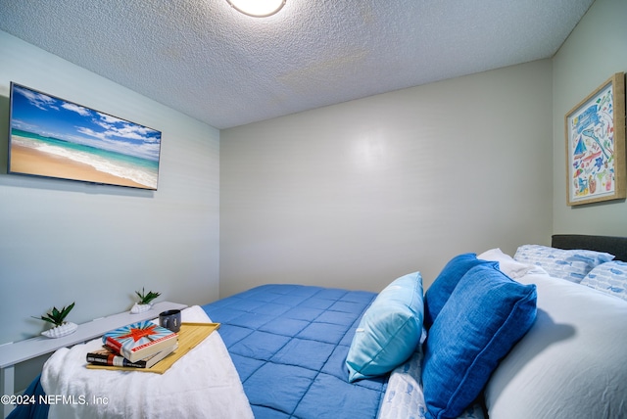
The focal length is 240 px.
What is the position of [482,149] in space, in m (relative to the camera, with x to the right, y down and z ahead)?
(1.54, -0.55, 2.18)

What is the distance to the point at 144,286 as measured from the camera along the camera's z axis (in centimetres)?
248

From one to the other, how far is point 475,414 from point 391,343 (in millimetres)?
295

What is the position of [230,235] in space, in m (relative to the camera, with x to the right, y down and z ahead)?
(-1.18, 0.37, 3.41)

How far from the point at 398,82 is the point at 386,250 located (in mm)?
1688

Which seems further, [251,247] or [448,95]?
[251,247]

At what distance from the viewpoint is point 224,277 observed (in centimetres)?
343

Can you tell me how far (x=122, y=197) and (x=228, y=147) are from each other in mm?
1507

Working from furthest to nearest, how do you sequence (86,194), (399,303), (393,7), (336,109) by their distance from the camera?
1. (336,109)
2. (86,194)
3. (393,7)
4. (399,303)

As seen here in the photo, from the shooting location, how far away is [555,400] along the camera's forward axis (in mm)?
511

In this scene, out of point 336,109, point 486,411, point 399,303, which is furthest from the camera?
point 336,109

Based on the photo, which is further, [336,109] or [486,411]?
[336,109]

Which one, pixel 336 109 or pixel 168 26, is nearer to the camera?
pixel 168 26

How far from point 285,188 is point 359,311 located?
6.06 ft

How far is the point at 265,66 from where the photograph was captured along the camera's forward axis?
2100 millimetres

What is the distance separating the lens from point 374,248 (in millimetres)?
2574

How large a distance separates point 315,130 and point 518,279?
2.40m

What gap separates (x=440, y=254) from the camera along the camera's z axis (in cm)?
230

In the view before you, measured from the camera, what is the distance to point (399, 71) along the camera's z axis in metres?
2.19

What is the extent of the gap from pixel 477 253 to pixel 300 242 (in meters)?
1.83

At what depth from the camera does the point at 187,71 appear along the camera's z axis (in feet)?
7.10

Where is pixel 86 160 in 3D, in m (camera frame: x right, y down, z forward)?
(-1.92, -0.42, 2.02)

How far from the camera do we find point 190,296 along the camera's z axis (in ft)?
9.88
